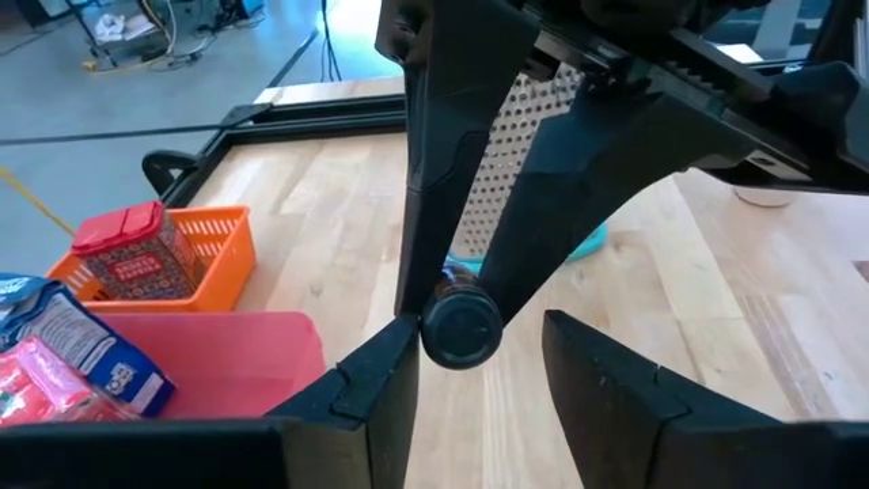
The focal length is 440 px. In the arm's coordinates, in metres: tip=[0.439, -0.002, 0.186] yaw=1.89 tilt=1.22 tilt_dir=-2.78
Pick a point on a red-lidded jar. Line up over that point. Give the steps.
Red-lidded jar: pixel (133, 251)
Spot straight below the gripper: (478, 325)
Offset right in the picture: about -0.269 m
Offset up in the picture: about 0.194 m
Picture right, in the arm's axes = (cos(yaw), sin(yaw)) = (cos(1.89), sin(1.89)) = (-0.314, 0.949)
Picture up, in the arm's axes = (-sin(yaw), cos(yaw)) = (-0.949, -0.314)
Move = offset right * picture right + offset up * picture up = -0.269 * (-0.314, 0.949) + 0.194 * (-0.949, -0.314) = (-0.100, -0.316) m
Goal = tip + move = (0.439, -0.002) + (-0.100, -0.316) = (0.339, -0.318) m
Length of the move = sqrt((-0.100)^2 + (-0.316)^2) = 0.331 m
Lined up already (within 0.02 m)? 0.331 >= 0.02, so no
